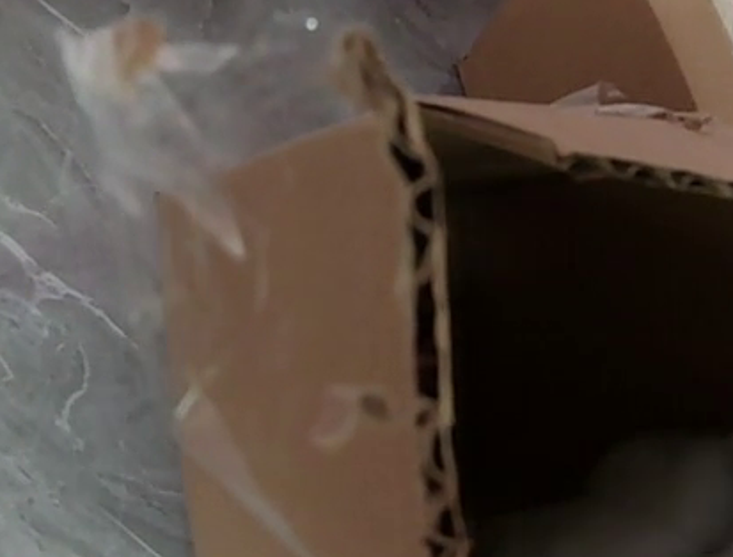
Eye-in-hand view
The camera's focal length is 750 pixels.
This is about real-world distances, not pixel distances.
Prompt: The point at (178, 447) and the point at (0, 297): distance?
Response: 11.2 centimeters

Prompt: Which one is more in the foreground, the point at (451, 18) or the point at (728, 380)?
Response: the point at (728, 380)

Prompt: Checking: how far is the point at (430, 504) from the point at (728, 380)?
Response: 17.8 centimeters

Prompt: Depth estimate for the point at (414, 266), please.
Response: 6.0 centimeters

Prompt: how far away is the point at (0, 297) from the camera in this shot
Response: 32.7 centimeters

Prompt: More than 20 centimeters between the camera and the point at (32, 304)? (Y/N)
Response: Y

Prompt: Give me the depth of the point at (430, 504).
Response: 6.2 centimeters

Prompt: So is the point at (178, 447) further from the camera than 58 centimeters, would you say? (Y/N)
Response: N

